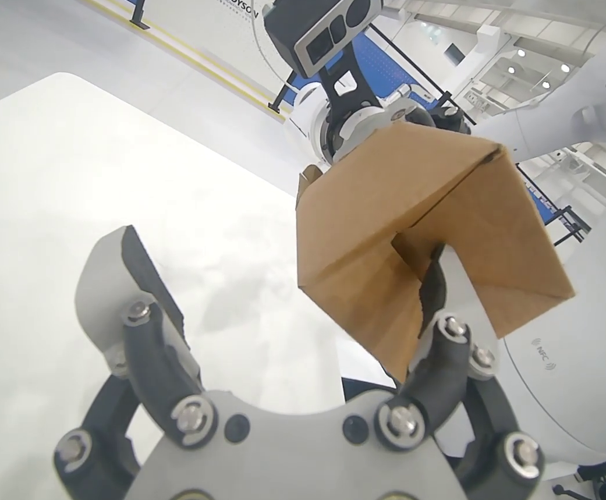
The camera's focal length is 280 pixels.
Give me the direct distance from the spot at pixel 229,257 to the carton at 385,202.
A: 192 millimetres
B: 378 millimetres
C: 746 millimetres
B
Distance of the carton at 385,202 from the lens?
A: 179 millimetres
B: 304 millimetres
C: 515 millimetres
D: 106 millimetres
D
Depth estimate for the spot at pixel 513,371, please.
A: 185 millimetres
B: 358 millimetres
B
